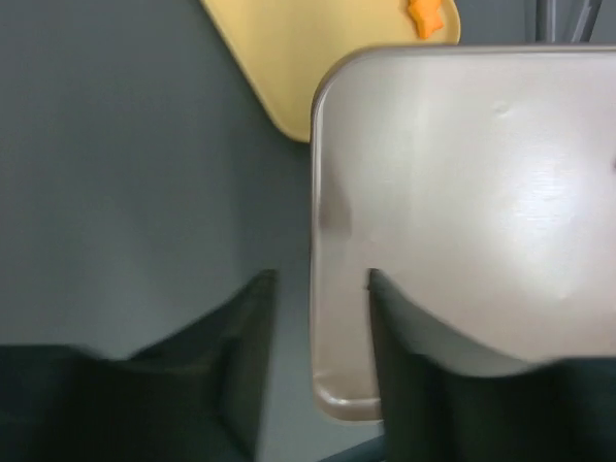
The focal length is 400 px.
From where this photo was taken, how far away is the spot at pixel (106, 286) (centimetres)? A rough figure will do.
The spot at pixel (106, 286) sits about 25 centimetres away.
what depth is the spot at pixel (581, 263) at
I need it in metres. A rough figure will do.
Estimated at 0.17 metres.
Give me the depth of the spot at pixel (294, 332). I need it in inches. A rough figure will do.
12 inches, roughly.
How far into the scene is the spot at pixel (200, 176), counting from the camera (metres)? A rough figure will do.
The camera is 0.28 metres from the spot at pixel (200, 176).
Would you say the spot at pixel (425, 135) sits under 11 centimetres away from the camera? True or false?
False.
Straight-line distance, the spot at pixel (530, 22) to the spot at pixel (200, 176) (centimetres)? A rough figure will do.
Close to 41 centimetres.
